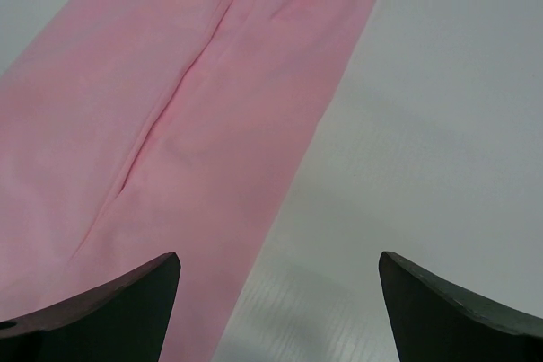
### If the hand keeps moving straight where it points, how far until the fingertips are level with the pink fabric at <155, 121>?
137 mm

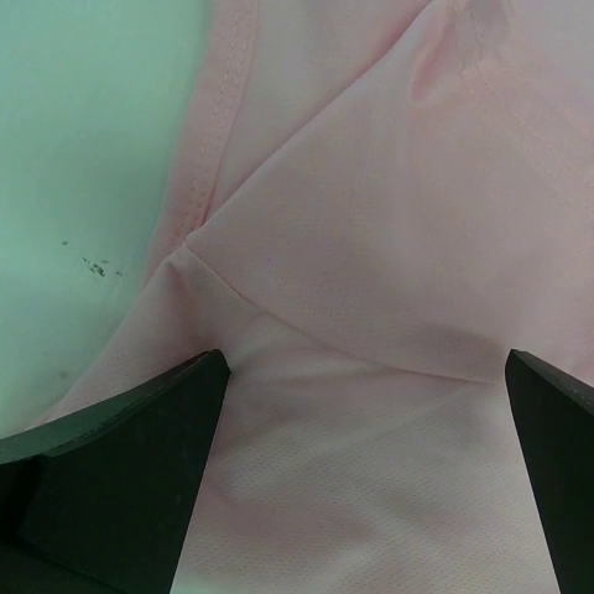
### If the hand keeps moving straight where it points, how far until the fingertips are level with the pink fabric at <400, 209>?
38 mm

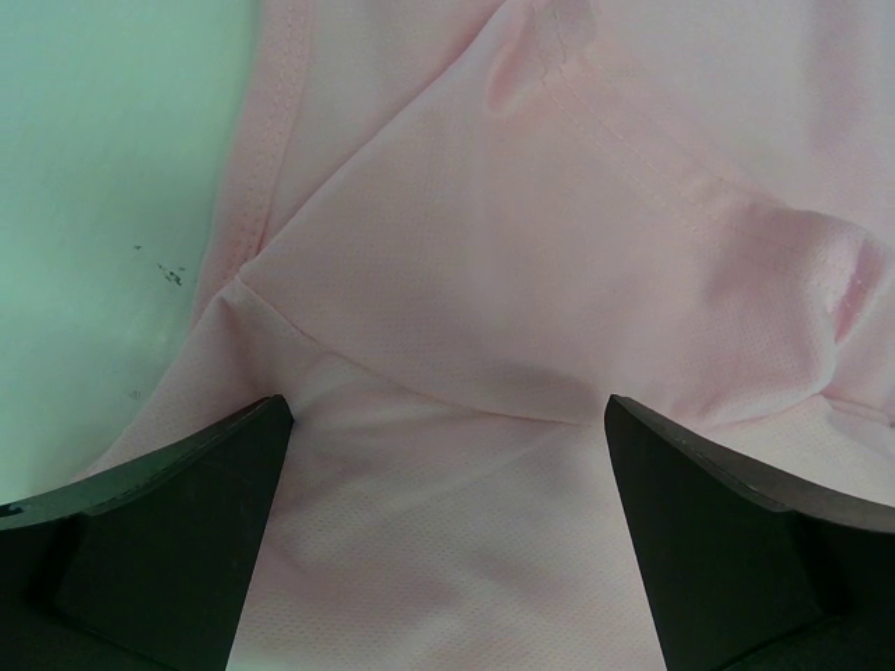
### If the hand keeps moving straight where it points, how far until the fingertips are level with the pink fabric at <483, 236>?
41 mm

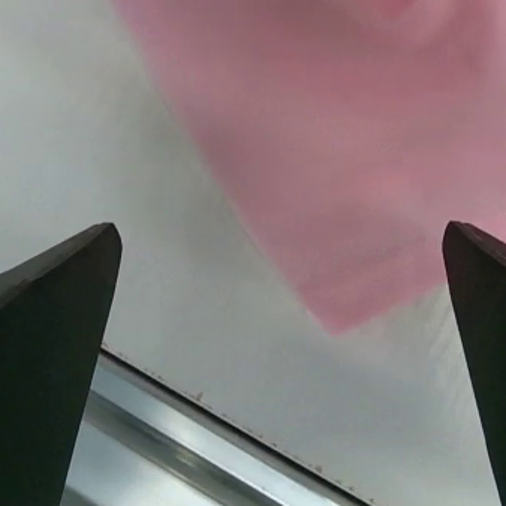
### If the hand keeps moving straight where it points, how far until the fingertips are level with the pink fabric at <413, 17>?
89 mm

